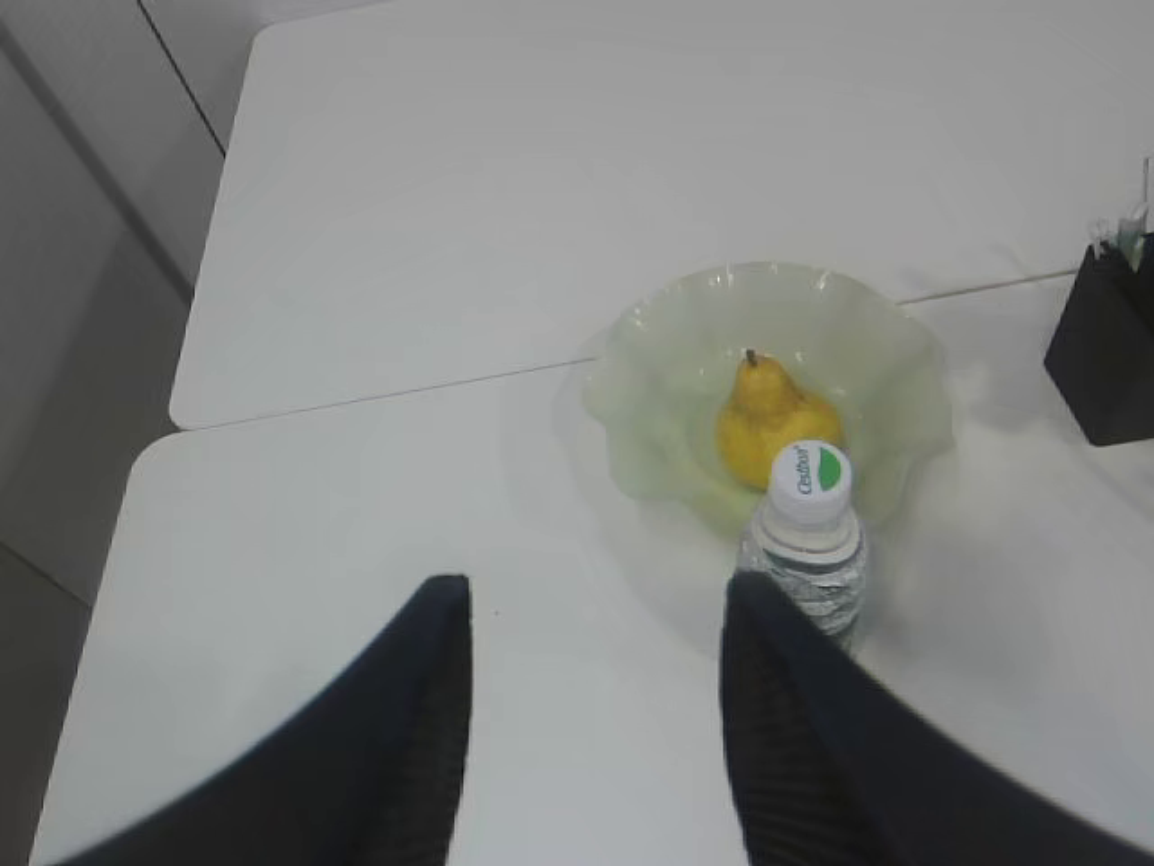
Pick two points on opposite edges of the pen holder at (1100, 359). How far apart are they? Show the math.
Physical size ≈ 11.5 cm
Edges: (1099, 255), (1099, 444)
Size in pixels = 444 - 255 = 189 px
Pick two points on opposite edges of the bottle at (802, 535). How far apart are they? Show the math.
Physical size ≈ 5.3 cm
Edges: (750, 520), (868, 555)
Size in pixels = √((868 - 750)² + (555 - 520)²) = 123 px
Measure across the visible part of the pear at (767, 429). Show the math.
Physical size ≈ 6.6 cm
Edges: (733, 472), (801, 388)
Size in pixels = √((801 - 733)² + (472 - 388)²) = 108 px
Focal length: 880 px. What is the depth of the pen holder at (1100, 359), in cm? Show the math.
Distance from the camera = focal length · physical size / size in pixels = 880 · 11.5 / 189 = 53.5 cm
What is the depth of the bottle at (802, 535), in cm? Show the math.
Distance from the camera = focal length · physical size / size in pixels = 880 · 5.3 / 123 = 37.9 cm
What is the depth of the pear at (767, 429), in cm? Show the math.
Distance from the camera = focal length · physical size / size in pixels = 880 · 6.6 / 108 = 53.8 cm
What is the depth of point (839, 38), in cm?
86.2
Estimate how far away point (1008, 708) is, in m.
0.457
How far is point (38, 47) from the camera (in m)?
1.024
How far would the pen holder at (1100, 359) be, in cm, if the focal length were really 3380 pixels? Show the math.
Distance from the camera = focal length · physical size / size in pixels = 3380 · 11.5 / 189 = 205.7 cm
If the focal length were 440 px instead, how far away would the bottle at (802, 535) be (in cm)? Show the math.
Distance from the camera = focal length · physical size / size in pixels = 440 · 5.3 / 123 = 19.0 cm
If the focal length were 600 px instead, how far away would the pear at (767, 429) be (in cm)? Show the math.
Distance from the camera = focal length · physical size / size in pixels = 600 · 6.6 / 108 = 36.7 cm
